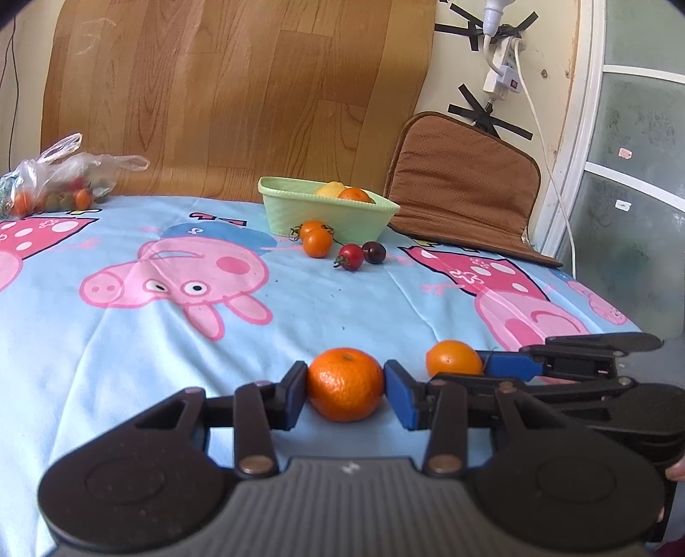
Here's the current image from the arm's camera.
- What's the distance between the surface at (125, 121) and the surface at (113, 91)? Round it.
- 3 inches
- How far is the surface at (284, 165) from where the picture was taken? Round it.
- 21 inches
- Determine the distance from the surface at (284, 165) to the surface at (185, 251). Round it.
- 13 inches
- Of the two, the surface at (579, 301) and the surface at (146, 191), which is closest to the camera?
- The surface at (579, 301)
